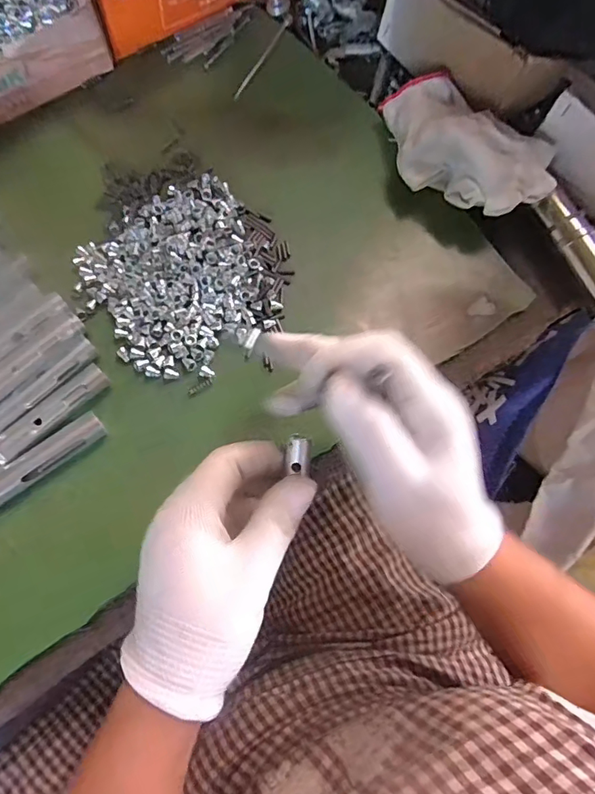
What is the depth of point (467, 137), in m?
0.321
